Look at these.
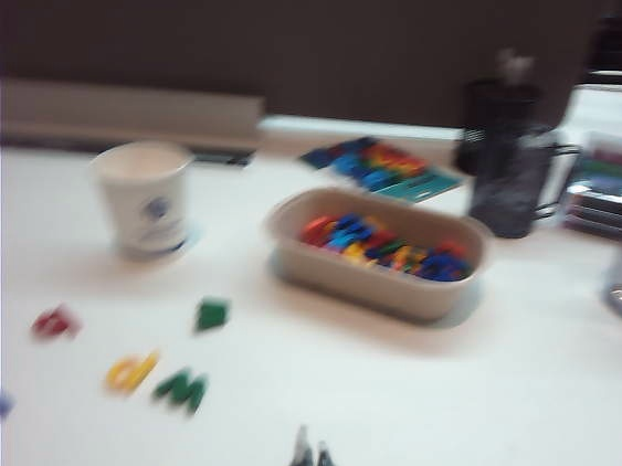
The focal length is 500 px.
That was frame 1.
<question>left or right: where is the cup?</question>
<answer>Left</answer>
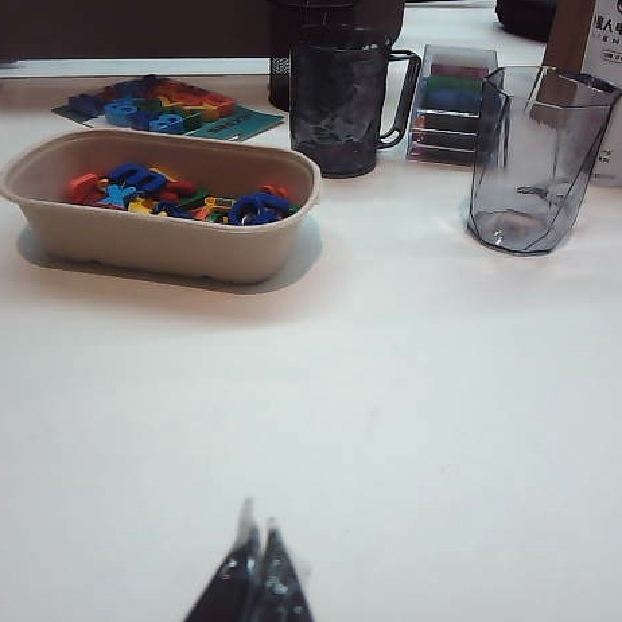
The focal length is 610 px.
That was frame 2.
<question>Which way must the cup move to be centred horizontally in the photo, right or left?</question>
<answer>Left</answer>
